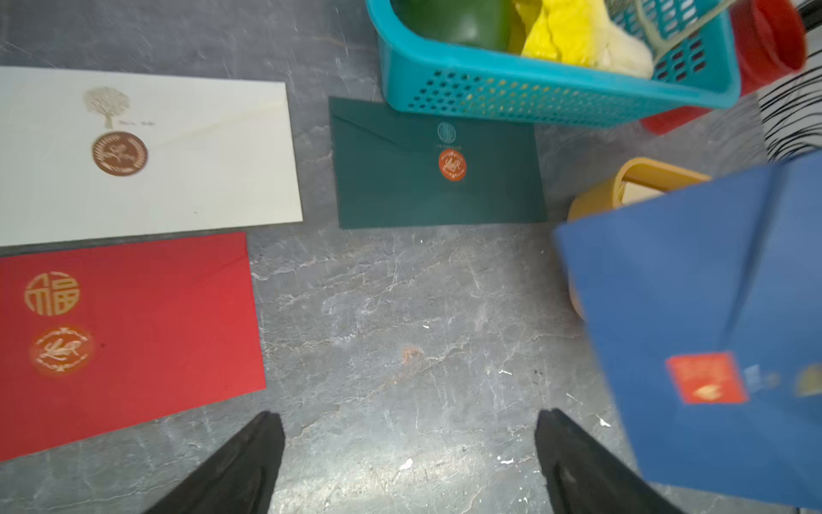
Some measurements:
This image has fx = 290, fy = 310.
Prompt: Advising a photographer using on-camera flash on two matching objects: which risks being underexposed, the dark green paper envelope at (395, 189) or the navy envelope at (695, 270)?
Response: the dark green paper envelope

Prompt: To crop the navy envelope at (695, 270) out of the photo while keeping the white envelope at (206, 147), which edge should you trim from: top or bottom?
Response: bottom

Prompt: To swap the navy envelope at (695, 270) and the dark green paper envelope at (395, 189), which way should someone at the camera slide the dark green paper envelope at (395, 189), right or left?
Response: right

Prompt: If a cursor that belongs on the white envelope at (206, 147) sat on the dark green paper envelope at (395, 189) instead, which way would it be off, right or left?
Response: right

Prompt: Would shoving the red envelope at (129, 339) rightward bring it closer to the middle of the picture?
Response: yes

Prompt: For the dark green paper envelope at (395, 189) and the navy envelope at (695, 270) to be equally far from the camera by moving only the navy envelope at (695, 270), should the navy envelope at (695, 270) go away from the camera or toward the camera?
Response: away from the camera

